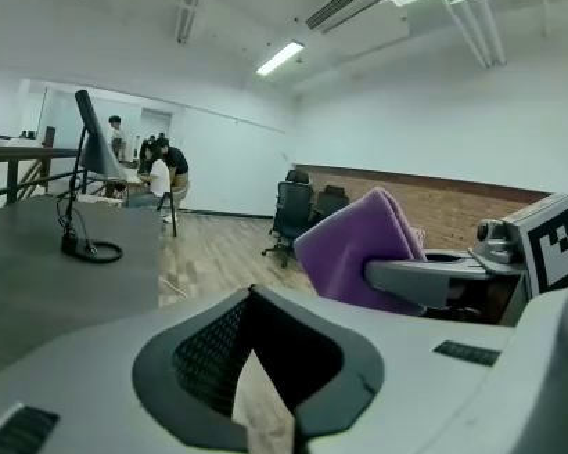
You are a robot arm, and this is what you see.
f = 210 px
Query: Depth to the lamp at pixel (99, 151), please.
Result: It's about 41.8 centimetres away.
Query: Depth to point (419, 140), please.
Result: It's about 241.3 centimetres away.
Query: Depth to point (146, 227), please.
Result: It's about 86.0 centimetres away.
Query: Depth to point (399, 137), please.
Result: It's about 261.8 centimetres away.
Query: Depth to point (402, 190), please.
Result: It's about 275.1 centimetres away.
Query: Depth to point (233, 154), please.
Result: It's about 394.6 centimetres away.
